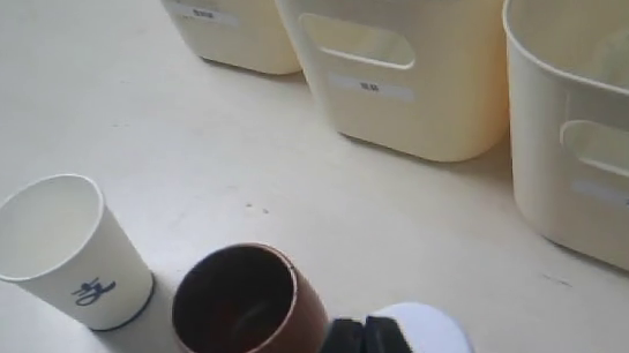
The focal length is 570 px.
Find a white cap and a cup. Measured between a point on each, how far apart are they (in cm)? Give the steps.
White cap: at (436, 339), depth: about 17.1 cm
Cup: at (62, 264), depth: about 31.1 cm
Difference in the image plane: about 18.6 cm
Depth difference = 31.1 - 17.1 = 14.0 cm
Total distance = sqrt(difference in the image plane^2 + depth difference^2) = sqrt(18.6^2 + 14.0^2) = 23.3 cm
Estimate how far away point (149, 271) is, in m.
0.394
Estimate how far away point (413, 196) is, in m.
0.407
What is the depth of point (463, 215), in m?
0.390
